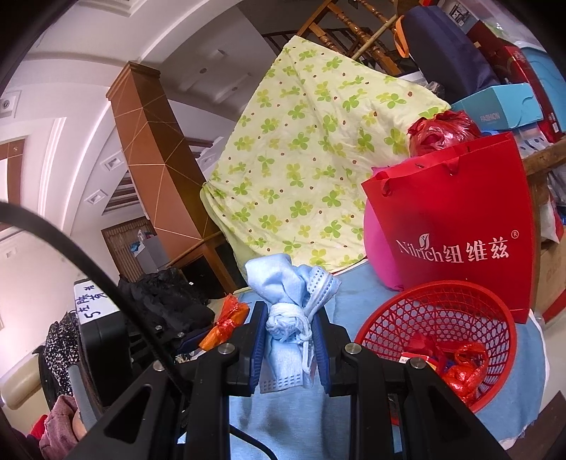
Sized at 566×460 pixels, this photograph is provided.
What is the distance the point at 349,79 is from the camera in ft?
2.398

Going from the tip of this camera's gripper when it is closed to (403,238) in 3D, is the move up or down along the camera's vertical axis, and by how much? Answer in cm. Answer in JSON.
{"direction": "up", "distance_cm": 5.7}

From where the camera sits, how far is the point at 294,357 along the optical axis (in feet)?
0.329

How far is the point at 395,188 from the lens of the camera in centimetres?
32.4

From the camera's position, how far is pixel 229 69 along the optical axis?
7.283 ft

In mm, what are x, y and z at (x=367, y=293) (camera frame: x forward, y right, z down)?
(655, 258, 143)

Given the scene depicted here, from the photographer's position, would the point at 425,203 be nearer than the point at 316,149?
Yes

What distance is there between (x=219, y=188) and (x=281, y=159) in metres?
0.462

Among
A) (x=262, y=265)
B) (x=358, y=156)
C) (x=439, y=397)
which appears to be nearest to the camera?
(x=439, y=397)

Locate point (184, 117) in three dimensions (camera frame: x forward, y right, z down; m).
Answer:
(2.516, -1.514, -1.939)

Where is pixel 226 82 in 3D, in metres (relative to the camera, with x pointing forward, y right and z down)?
(2.484, -0.917, -2.531)

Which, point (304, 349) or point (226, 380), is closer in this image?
point (226, 380)

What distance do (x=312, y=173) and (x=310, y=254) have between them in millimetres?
446

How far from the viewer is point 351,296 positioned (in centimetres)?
69.4

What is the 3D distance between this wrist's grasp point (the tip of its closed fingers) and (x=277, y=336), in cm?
2.7

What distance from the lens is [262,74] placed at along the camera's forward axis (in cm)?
264.6

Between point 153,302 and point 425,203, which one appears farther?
point 153,302

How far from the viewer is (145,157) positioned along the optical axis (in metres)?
1.193

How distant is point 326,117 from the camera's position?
863mm

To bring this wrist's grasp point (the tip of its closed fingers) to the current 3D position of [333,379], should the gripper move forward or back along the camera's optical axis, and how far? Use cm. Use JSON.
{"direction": "back", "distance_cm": 6.5}

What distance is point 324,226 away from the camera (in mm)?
1159

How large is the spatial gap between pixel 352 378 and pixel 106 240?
506.1 cm

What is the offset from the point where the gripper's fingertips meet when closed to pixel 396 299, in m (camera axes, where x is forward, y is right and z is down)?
(0.191, 0.180, 0.048)

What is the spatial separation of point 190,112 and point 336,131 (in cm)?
274.1

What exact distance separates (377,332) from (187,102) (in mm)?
3268

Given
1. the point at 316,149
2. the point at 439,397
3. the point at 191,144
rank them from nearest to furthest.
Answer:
the point at 439,397 → the point at 316,149 → the point at 191,144

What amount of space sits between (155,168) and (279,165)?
85.1cm
